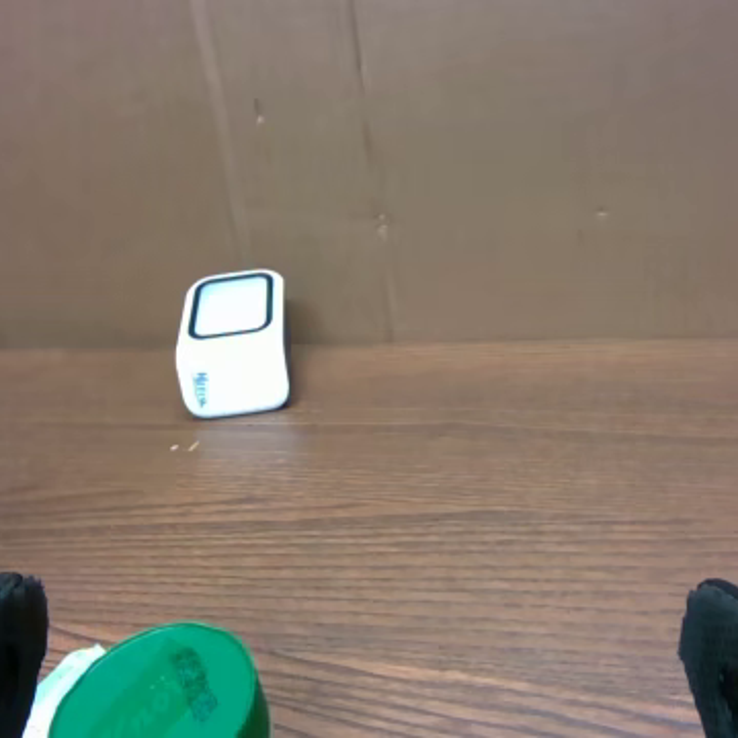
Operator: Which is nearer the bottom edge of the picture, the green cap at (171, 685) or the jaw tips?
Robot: the green cap at (171, 685)
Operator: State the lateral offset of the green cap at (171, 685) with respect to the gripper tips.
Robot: 6.5 cm left
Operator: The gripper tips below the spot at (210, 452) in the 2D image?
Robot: yes
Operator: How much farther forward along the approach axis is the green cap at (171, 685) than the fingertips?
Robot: 8.1 cm
